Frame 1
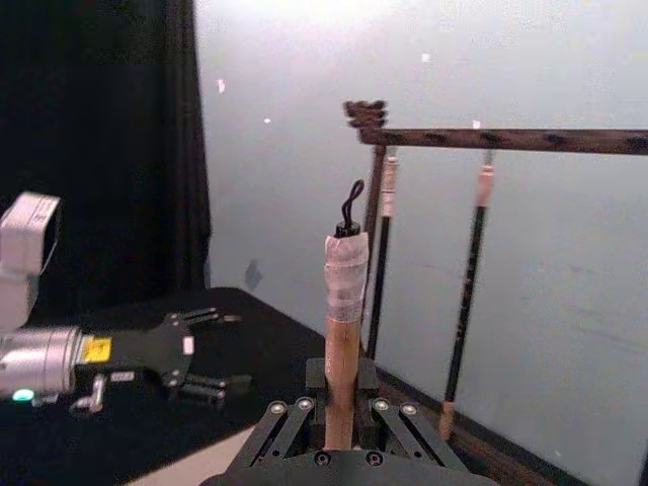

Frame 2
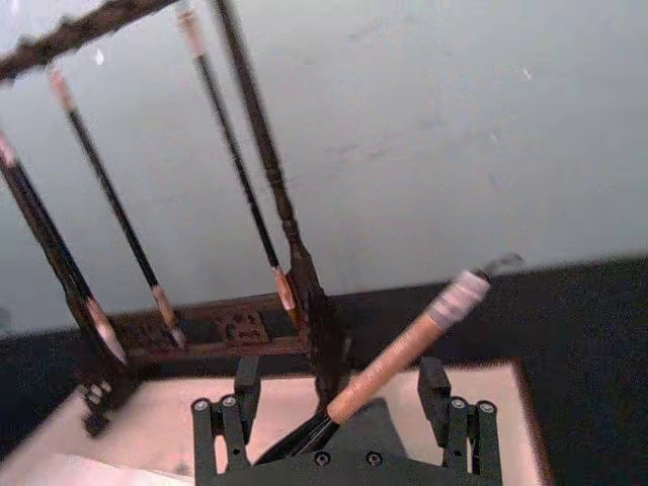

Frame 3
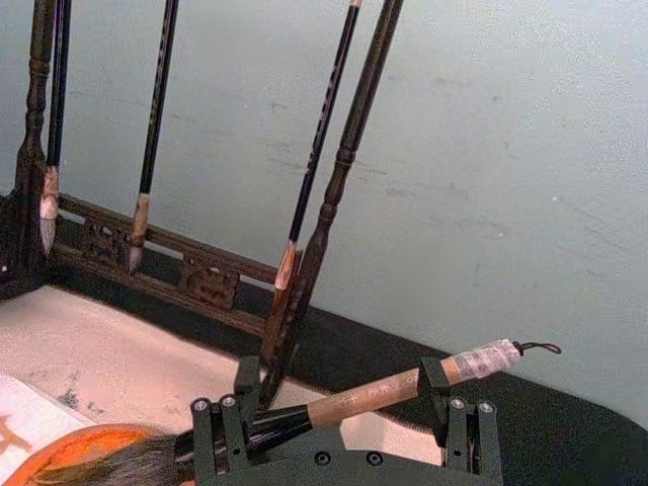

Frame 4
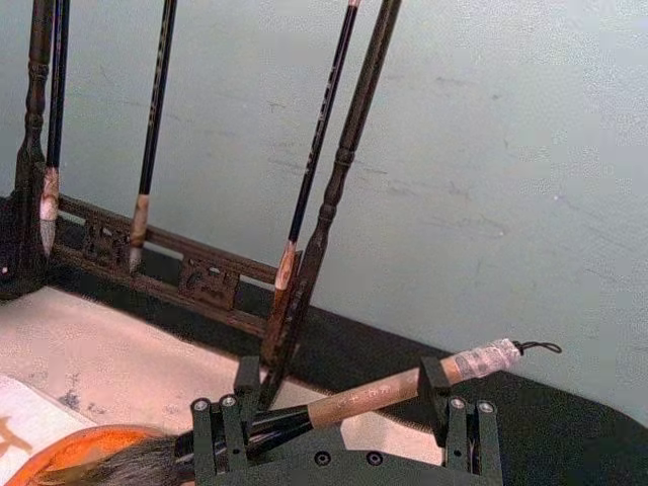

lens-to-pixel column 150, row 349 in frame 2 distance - 40.2 centimeters
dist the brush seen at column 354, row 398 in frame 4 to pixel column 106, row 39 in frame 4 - 49.9 centimeters
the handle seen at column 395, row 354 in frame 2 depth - 21.5 centimeters
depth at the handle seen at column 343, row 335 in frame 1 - 13.9 centimeters
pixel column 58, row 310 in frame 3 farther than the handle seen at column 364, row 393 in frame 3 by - 14.7 centimeters
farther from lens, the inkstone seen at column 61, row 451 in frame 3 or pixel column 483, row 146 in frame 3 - Pixel column 483, row 146 in frame 3
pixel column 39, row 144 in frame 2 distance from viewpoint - 54.8 centimeters
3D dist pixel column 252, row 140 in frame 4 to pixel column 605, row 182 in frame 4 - 37.7 centimeters
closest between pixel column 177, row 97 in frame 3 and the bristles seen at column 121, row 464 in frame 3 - The bristles seen at column 121, row 464 in frame 3
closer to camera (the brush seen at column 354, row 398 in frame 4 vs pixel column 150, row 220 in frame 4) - The brush seen at column 354, row 398 in frame 4
